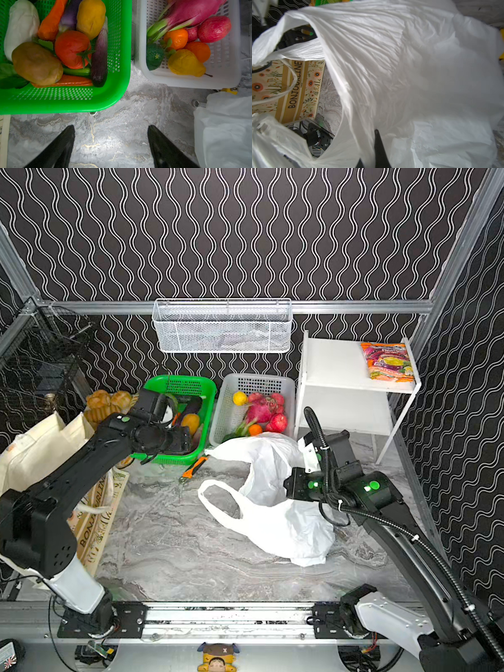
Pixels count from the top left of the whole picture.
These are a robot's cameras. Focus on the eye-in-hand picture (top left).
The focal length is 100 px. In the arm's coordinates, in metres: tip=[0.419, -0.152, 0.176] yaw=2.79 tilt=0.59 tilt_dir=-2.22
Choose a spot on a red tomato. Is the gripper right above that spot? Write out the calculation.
Red tomato: pixel (72, 49)
Going straight down, the gripper lands at: (102, 112)
Offset right in the image ≈ -0.055 m
Offset up in the image ≈ 0.104 m
Image right, in the arm's axes = (cos(yaw), sin(yaw)) = (cos(2.79), sin(2.79)) = (-0.939, 0.344)
Image up, in the arm's axes = (-sin(yaw), cos(yaw)) = (-0.344, -0.939)
Move = offset right × image right + offset up × image up = -0.055 × (-0.939, 0.344) + 0.104 × (-0.344, -0.939) = (0.016, -0.117) m
New position = tip + move = (0.419, -0.152) + (0.016, -0.117) = (0.435, -0.269) m
Length of the move = √(0.016² + (-0.117)²) = 0.118 m
Lined up (within 0.02 m)? 0.118 ≥ 0.02, so no
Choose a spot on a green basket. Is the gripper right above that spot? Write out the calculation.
Green basket: pixel (65, 105)
Going straight down, the gripper lands at: (102, 112)
Offset right in the image ≈ -0.059 m
Offset up in the image ≈ 0.012 m
Image right, in the arm's axes = (cos(yaw), sin(yaw)) = (cos(2.79), sin(2.79)) = (-0.939, 0.344)
Image up, in the arm's axes = (-sin(yaw), cos(yaw)) = (-0.344, -0.939)
Move = offset right × image right + offset up × image up = -0.059 × (-0.939, 0.344) + 0.012 × (-0.344, -0.939) = (0.051, -0.032) m
New position = tip + move = (0.419, -0.152) + (0.051, -0.032) = (0.470, -0.184) m
Length of the move = √(0.051² + (-0.032)²) = 0.060 m
Lined up (within 0.02 m)? 0.060 ≥ 0.02, so no
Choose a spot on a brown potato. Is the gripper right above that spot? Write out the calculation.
Brown potato: pixel (36, 63)
Going straight down, the gripper lands at: (102, 112)
Offset right in the image ≈ -0.108 m
Offset up in the image ≈ 0.076 m
Image right, in the arm's axes = (cos(yaw), sin(yaw)) = (cos(2.79), sin(2.79)) = (-0.939, 0.344)
Image up, in the arm's axes = (-sin(yaw), cos(yaw)) = (-0.344, -0.939)
Move = offset right × image right + offset up × image up = -0.108 × (-0.939, 0.344) + 0.076 × (-0.344, -0.939) = (0.075, -0.109) m
New position = tip + move = (0.419, -0.152) + (0.075, -0.109) = (0.494, -0.261) m
Length of the move = √(0.075² + (-0.109)²) = 0.132 m
Lined up (within 0.02 m)? 0.132 ≥ 0.02, so no
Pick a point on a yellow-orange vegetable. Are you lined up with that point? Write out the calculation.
Yellow-orange vegetable: pixel (90, 17)
Going straight down, the gripper lands at: (102, 112)
Offset right in the image ≈ -0.023 m
Offset up in the image ≈ 0.170 m
Image right, in the arm's axes = (cos(yaw), sin(yaw)) = (cos(2.79), sin(2.79)) = (-0.939, 0.344)
Image up, in the arm's axes = (-sin(yaw), cos(yaw)) = (-0.344, -0.939)
Move = offset right × image right + offset up × image up = -0.023 × (-0.939, 0.344) + 0.170 × (-0.344, -0.939) = (-0.037, -0.168) m
New position = tip + move = (0.419, -0.152) + (-0.037, -0.168) = (0.382, -0.320) m
Length of the move = √((-0.037)² + (-0.168)²) = 0.172 m
Lined up (within 0.02 m)? 0.172 ≥ 0.02, so no
